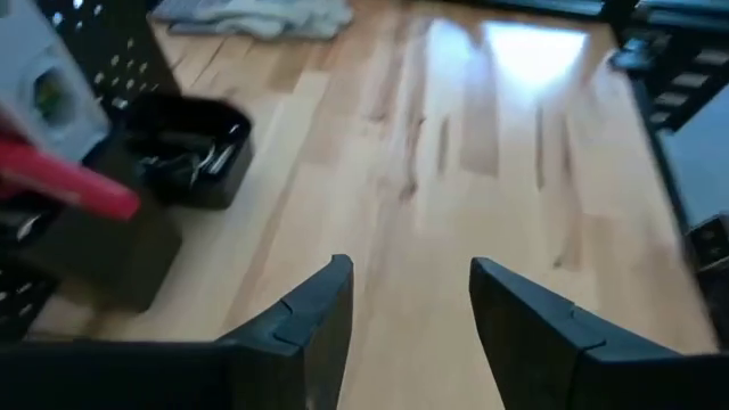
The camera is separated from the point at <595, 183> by 416 mm.
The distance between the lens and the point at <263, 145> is 428 mm.
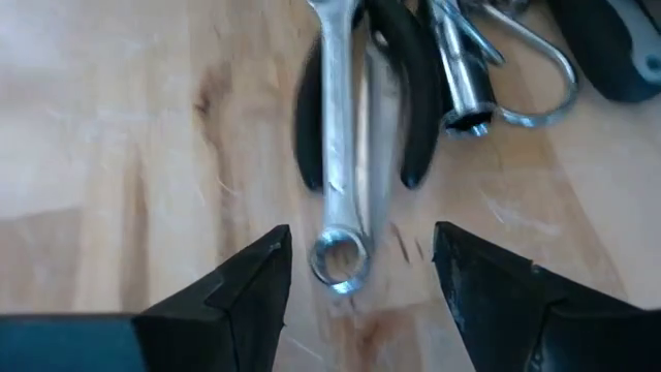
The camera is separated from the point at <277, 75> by 145 mm.
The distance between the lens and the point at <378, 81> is 134 mm.
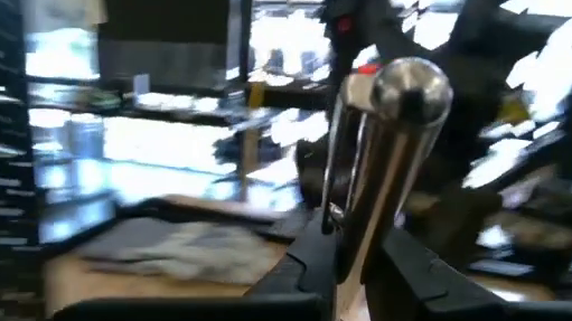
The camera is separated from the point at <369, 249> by 76 mm.
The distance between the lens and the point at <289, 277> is 66 mm.
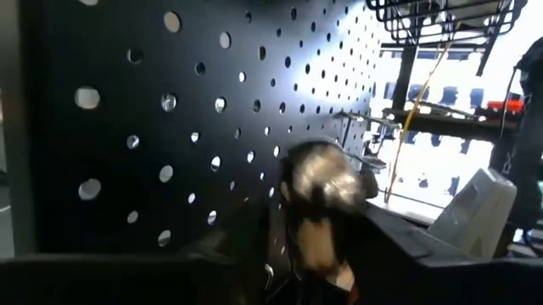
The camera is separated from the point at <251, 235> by 70 mm.
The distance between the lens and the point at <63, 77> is 79 mm.
